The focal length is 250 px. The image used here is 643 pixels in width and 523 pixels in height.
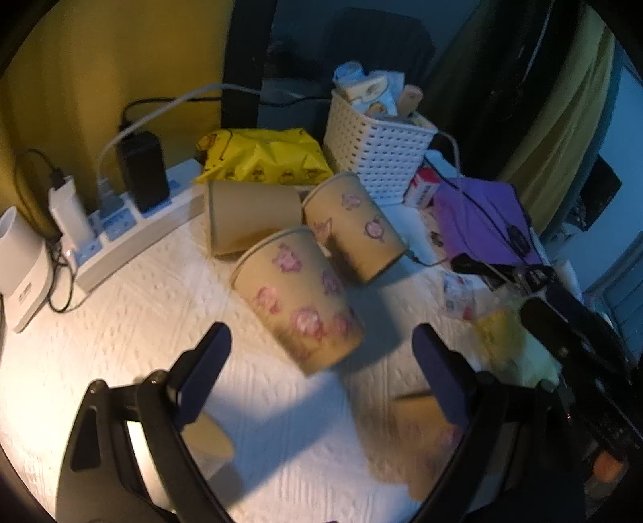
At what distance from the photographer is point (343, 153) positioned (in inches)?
10.13

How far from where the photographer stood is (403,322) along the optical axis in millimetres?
216

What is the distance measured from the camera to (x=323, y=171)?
0.246 meters

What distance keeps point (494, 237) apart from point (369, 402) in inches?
10.49

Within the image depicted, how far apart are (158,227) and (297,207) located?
14.0 cm

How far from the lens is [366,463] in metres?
0.137

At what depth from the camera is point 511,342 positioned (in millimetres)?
173

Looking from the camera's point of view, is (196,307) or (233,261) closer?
(196,307)

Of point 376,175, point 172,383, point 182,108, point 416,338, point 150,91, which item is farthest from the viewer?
point 376,175

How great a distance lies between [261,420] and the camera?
0.480 ft

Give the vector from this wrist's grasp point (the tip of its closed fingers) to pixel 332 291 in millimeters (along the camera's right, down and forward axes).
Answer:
(8, -16, 26)

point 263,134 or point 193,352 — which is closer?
point 193,352

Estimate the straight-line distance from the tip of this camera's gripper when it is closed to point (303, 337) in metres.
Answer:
0.018

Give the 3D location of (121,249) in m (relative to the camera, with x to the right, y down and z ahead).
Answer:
(-0.186, -0.011, 0.177)

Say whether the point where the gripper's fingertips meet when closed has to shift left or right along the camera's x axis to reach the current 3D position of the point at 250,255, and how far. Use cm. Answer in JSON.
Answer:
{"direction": "left", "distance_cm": 4.3}

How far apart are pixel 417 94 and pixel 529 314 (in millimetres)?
253

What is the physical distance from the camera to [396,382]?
0.181 meters

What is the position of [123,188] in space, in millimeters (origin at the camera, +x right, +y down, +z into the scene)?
(-204, -75, 187)

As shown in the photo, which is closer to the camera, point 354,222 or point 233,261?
point 354,222

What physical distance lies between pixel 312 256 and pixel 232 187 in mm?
89

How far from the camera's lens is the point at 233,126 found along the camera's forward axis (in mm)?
245

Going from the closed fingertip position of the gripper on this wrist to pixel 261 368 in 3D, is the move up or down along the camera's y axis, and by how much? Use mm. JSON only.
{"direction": "down", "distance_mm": 46}

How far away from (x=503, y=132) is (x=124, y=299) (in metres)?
1.053

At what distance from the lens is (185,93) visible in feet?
0.526

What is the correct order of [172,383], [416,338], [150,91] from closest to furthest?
[172,383]
[416,338]
[150,91]

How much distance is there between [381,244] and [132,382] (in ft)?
0.758

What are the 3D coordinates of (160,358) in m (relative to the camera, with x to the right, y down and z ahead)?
(-0.125, 0.076, 0.153)
